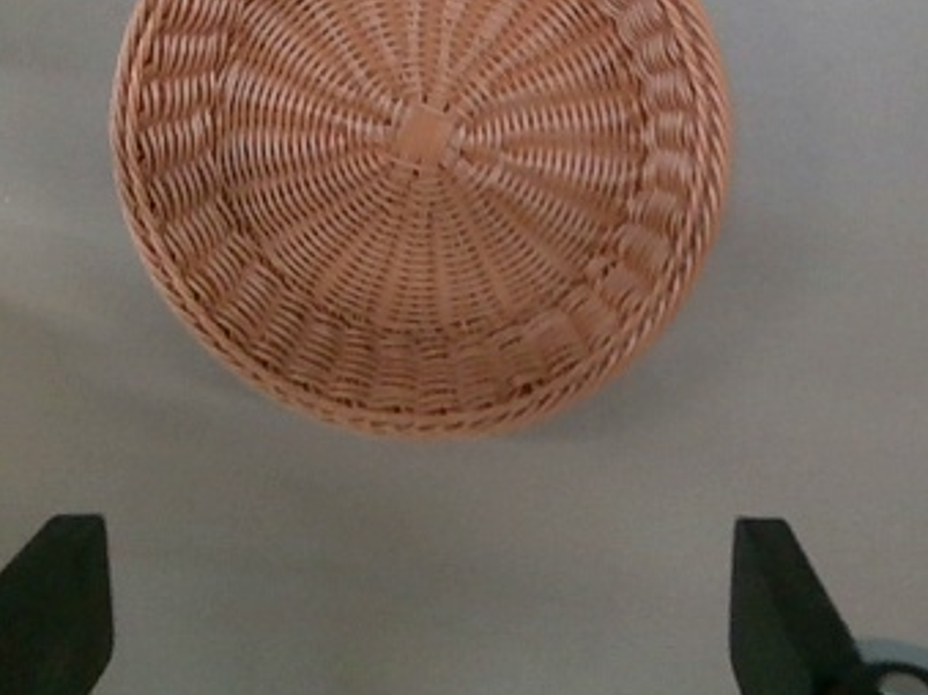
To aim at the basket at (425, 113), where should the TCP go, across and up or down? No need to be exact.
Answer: left by 3 centimeters, up by 3 centimeters
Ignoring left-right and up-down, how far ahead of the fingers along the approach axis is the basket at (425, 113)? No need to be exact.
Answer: roughly 39 centimeters
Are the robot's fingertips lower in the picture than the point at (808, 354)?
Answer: yes
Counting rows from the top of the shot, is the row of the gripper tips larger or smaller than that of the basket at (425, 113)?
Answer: larger
